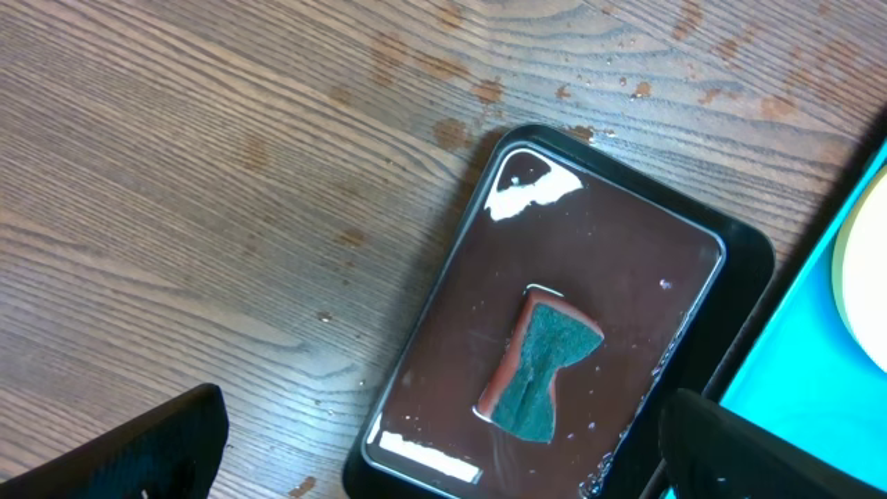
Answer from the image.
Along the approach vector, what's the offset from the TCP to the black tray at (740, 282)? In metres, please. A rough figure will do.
0.18 m
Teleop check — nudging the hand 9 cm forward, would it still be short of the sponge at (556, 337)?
Yep
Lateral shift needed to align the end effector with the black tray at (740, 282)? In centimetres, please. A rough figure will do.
Right by 19 cm
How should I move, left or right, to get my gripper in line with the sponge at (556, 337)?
Right
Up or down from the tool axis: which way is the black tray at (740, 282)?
Down
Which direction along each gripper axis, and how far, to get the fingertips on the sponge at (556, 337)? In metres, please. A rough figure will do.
Right by 0.07 m; down by 0.11 m; forward by 0.16 m
